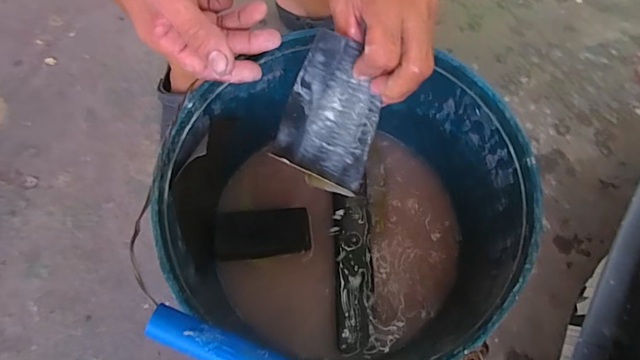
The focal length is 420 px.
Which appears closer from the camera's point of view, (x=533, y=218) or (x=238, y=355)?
(x=238, y=355)

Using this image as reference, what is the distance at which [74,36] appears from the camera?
797mm

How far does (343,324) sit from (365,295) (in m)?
0.038

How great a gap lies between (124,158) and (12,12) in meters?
0.430

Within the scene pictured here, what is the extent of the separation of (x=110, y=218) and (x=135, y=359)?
213 mm

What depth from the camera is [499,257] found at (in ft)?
1.168

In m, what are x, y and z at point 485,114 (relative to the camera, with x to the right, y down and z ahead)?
(0.149, -0.059, 0.375)

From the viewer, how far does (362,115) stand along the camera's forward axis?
0.331 metres

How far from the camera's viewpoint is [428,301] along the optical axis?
17.24 inches

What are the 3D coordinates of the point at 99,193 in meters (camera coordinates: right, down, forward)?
(-0.356, 0.022, 0.671)

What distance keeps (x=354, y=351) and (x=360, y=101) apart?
249 millimetres

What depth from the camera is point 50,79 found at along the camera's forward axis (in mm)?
761

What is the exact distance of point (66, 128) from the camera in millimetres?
727

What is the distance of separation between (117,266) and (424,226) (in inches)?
17.97

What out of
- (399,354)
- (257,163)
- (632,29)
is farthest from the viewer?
(632,29)

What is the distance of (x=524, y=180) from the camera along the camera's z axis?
1.119 feet

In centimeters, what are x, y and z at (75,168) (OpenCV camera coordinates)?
(-40.8, -1.9, 69.2)

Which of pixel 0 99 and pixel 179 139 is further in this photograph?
pixel 0 99

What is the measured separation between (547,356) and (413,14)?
53.5 centimetres

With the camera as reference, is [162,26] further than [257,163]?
No

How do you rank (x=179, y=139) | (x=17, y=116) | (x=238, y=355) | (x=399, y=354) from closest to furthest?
(x=238, y=355)
(x=179, y=139)
(x=399, y=354)
(x=17, y=116)

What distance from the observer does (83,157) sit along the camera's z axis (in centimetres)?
69.7

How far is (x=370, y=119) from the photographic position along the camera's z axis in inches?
13.05
